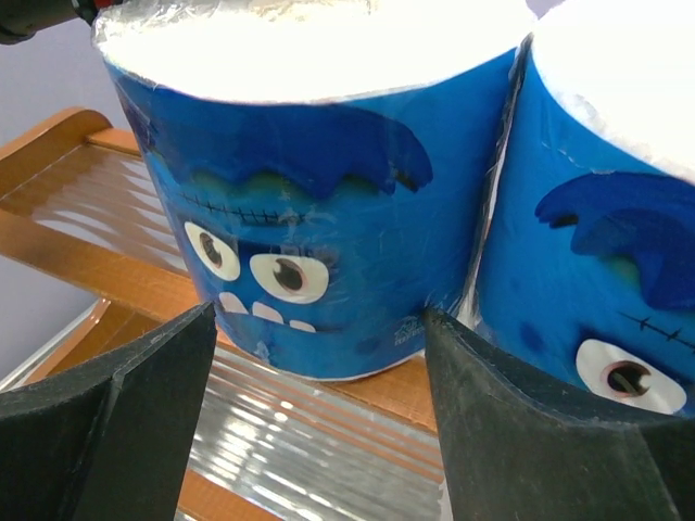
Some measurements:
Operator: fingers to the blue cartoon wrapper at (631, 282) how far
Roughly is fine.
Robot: roughly 9 cm
